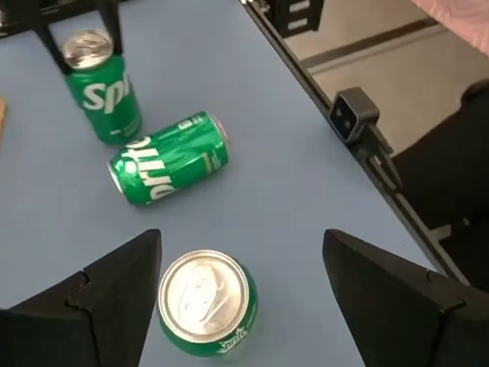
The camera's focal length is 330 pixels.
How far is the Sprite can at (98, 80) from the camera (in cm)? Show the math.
Actual span ≈ 12.5 cm
Edges: (83, 31), (118, 143)
Span in the image = √((118 - 83)² + (143 - 31)²) = 117 px
Depth = focal length × actual span / span in the image = 330 × 12.5 / 117 = 35.3 cm
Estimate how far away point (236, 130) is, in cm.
42.5
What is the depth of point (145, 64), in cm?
51.2
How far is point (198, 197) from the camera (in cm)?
37.8
